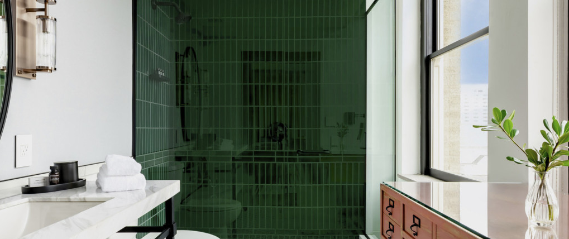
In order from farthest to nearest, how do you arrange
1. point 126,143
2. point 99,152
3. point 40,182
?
point 126,143, point 99,152, point 40,182

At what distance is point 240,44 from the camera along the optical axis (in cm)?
276

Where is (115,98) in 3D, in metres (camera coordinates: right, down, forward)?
(-0.99, -0.12, 2.37)

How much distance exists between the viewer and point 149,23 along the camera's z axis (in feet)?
8.99

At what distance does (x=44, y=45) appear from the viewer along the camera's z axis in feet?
4.88

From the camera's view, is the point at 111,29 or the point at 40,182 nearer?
the point at 40,182

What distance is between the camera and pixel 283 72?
2780mm

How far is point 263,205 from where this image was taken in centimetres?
285

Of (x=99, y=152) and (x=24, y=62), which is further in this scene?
(x=99, y=152)

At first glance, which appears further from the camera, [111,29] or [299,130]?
[299,130]

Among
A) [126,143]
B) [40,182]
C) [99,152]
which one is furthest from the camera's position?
[126,143]

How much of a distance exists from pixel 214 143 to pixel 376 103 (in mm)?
1099

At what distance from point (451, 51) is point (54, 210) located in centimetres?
240

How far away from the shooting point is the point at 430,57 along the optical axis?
9.87ft

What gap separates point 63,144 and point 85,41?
1.74ft

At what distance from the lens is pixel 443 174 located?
110 inches

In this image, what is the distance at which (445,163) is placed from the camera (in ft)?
9.29

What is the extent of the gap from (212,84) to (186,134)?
1.25ft

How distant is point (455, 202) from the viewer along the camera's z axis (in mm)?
1331

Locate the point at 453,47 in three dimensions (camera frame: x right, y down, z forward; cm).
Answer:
(102, -44, 266)

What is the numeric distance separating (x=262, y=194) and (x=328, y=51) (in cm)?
105

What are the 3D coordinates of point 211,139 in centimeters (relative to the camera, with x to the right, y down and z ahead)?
(-49, 14, 278)

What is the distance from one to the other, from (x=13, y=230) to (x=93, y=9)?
1269mm
